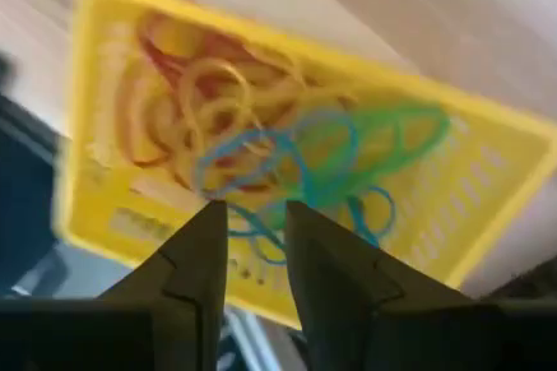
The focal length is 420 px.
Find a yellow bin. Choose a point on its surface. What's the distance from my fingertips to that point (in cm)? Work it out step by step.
Where the fingertips would meet: at (258, 215), depth ~ 10.9 cm
Yellow bin: at (496, 174), depth ~ 14.0 cm
Forward = object depth - fingertip depth = 14.0 - 10.9 = 3.1 cm
Right of the fingertips ~ 8.4 cm
Down from the fingertips ~ -0.8 cm
Total distance = sqrt(forward**2 + right**2 + down**2) = sqrt(3.1**2 + 8.4**2 + (-0.8)**2) = 9.0 cm
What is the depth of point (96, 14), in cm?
13.4
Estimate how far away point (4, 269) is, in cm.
73.8
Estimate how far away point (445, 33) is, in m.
0.17
